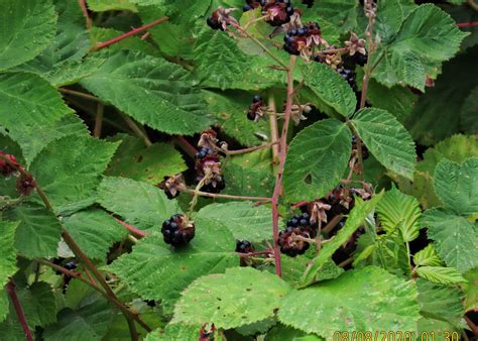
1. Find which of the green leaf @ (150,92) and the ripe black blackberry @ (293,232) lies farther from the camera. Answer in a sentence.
Of the green leaf @ (150,92) and the ripe black blackberry @ (293,232), the one sitting further away is the green leaf.
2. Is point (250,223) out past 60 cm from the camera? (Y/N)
Y
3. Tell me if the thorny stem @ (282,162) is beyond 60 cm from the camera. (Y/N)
Y
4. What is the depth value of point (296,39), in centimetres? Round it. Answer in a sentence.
Point (296,39) sits 74 cm from the camera.
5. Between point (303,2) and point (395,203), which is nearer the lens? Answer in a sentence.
Of point (395,203) and point (303,2), the lower depth value goes to point (395,203).
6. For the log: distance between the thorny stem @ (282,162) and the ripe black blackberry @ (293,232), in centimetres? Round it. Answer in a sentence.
Measured in 3D, the distance from the thorny stem @ (282,162) to the ripe black blackberry @ (293,232) is 6 cm.
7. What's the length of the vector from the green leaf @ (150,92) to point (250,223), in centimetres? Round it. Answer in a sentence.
Measured point to point, the green leaf @ (150,92) and point (250,223) are 20 cm apart.
